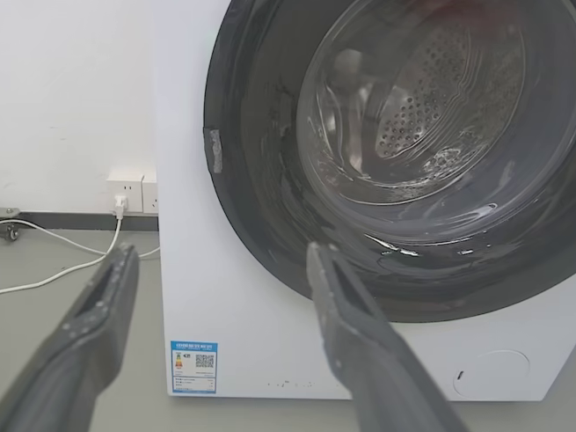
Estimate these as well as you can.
Relative to the camera, the surface at 277,159 sits at a depth of 0.49 meters.
Relative to the camera, the wall socket at 131,191 sits at a depth of 1.17 meters.
Relative to the camera, the surface at 207,203 sits at a depth of 0.52 meters.
Relative to the camera, the surface at 375,32 sits at a depth of 0.47 meters.
